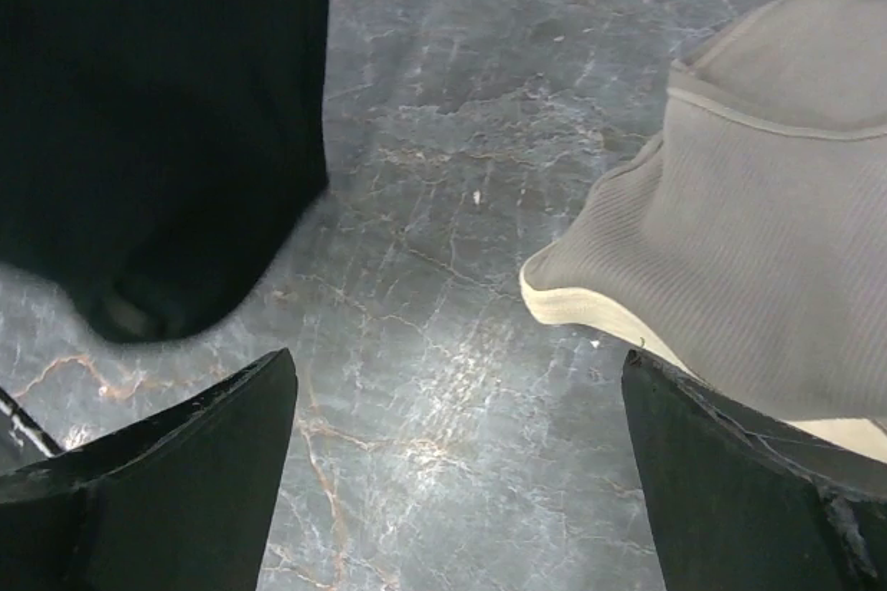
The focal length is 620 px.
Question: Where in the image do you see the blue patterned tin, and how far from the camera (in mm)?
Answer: I can't find the blue patterned tin in this picture.

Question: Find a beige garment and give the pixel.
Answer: x=864, y=191

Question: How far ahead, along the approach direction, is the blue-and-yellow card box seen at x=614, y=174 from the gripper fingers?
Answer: I can't answer that: there isn't a blue-and-yellow card box in the photo.

